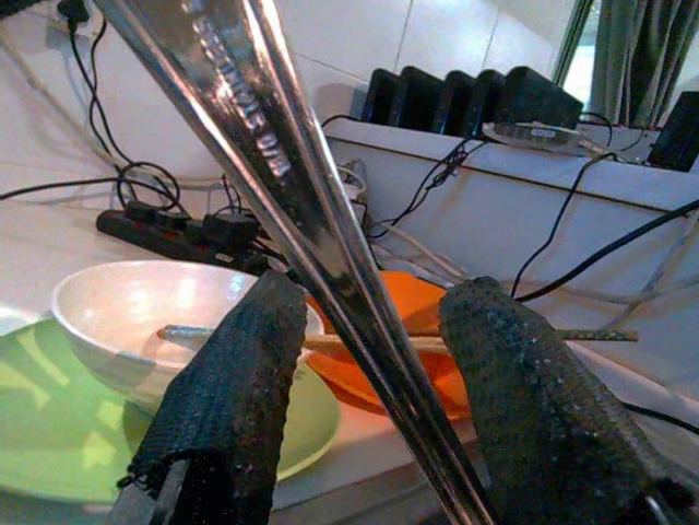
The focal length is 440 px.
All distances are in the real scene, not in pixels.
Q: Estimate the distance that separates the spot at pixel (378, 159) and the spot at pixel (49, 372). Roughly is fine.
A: 0.57 m
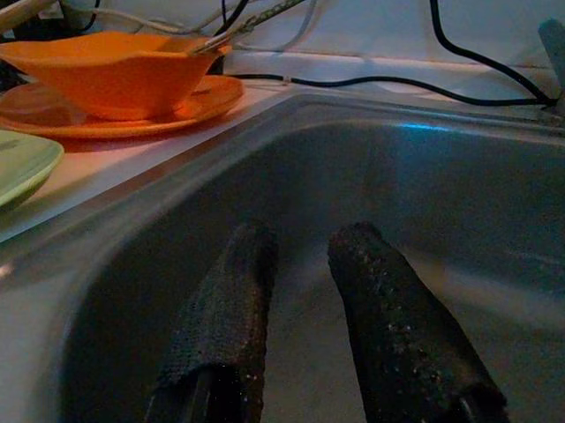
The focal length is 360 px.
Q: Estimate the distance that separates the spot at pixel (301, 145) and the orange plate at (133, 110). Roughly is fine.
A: 0.14 m
